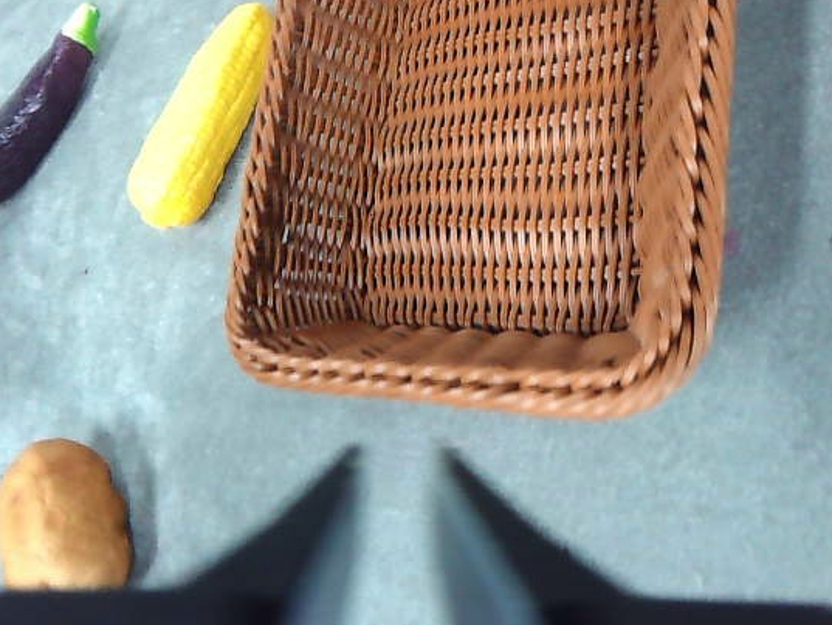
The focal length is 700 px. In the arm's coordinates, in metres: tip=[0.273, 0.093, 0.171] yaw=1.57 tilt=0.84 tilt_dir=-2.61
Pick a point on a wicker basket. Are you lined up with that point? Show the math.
Wicker basket: pixel (485, 189)
Where the gripper would land if it went straight down: (610, 510)
Offset right in the picture ≈ -0.038 m
Offset up in the picture ≈ 0.136 m
Picture right, in the arm's axes = (cos(yaw), sin(yaw)) = (cos(1.57), sin(1.57)) = (0.001, 1.000)
Picture up, in the arm's axes = (-sin(yaw), cos(yaw)) = (-1.000, 0.001)
Move = offset right × picture right + offset up × picture up = -0.038 × (0.001, 1.000) + 0.136 × (-1.000, 0.001) = (-0.136, -0.038) m
New position = tip + move = (0.273, 0.093) + (-0.136, -0.038) = (0.137, 0.055) m
Distance to move = √((-0.136)² + (-0.038)²) = 0.141 m
Lined up (within 0.02 m)? 0.141 ≥ 0.02, so no
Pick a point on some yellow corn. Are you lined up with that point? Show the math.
Yellow corn: pixel (175, 174)
Where the gripper would land if it went straight down: (610, 510)
Offset right in the picture ≈ -0.205 m
Offset up in the picture ≈ 0.176 m
Picture right, in the arm's axes = (cos(yaw), sin(yaw)) = (cos(1.57), sin(1.57)) = (0.001, 1.000)
Picture up, in the arm's axes = (-sin(yaw), cos(yaw)) = (-1.000, 0.001)
Move = offset right × picture right + offset up × picture up = -0.205 × (0.001, 1.000) + 0.176 × (-1.000, 0.001) = (-0.176, -0.205) m
New position = tip + move = (0.273, 0.093) + (-0.176, -0.205) = (0.097, -0.112) m
Distance to move = √((-0.176)² + (-0.205)²) = 0.270 m
Lined up (within 0.02 m)? 0.270 ≥ 0.02, so no
